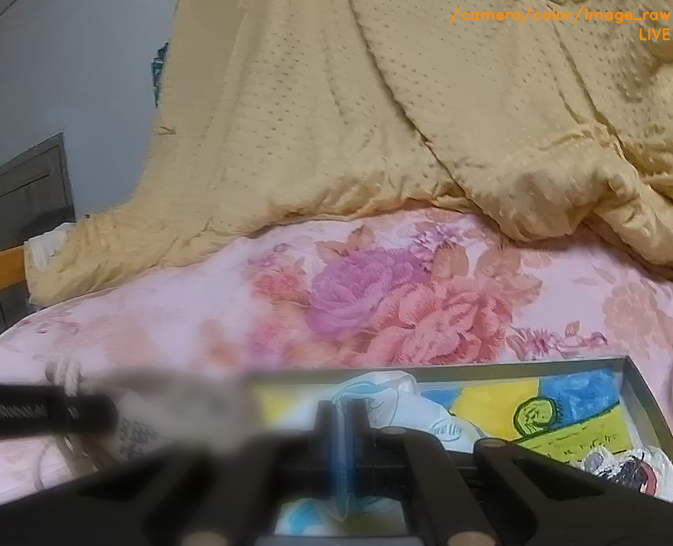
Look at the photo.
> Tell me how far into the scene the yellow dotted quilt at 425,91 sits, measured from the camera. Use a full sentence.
Along the camera's viewing axis, the yellow dotted quilt at 425,91 is 0.640 m out.
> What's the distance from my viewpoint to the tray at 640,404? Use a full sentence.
The distance from the camera to the tray at 640,404 is 0.262 m.
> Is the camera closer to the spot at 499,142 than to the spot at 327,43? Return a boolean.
true
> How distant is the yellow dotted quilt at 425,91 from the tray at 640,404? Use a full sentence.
In the real scene, the tray at 640,404 and the yellow dotted quilt at 425,91 are separated by 0.532 m, point to point.
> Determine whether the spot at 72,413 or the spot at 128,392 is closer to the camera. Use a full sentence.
Between the spot at 72,413 and the spot at 128,392, the lens is nearest to the spot at 72,413.
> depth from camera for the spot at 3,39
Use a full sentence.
Along the camera's viewing axis, the spot at 3,39 is 1.380 m out.
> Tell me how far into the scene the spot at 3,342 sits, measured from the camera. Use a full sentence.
In this image, the depth of the spot at 3,342 is roughly 0.401 m.
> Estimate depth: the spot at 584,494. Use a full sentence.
The range from the camera to the spot at 584,494 is 0.064 m.
